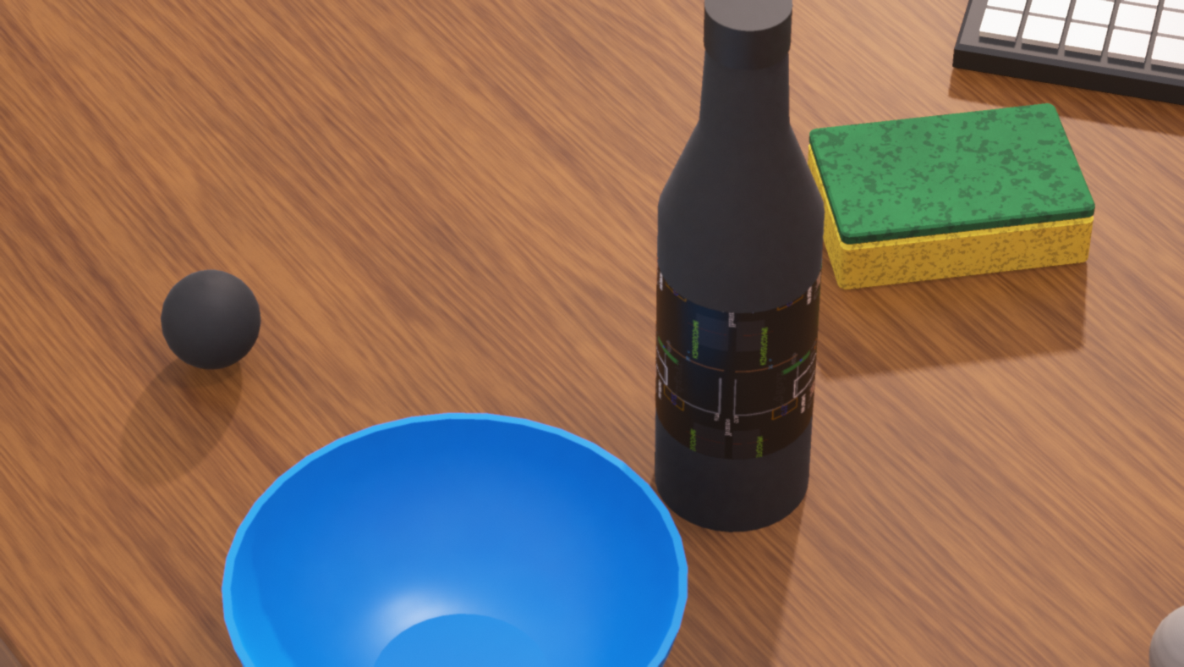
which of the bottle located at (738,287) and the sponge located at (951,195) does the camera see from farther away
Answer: The sponge
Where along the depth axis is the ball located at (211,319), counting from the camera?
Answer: 128 centimetres
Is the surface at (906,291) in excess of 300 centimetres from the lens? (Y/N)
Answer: N
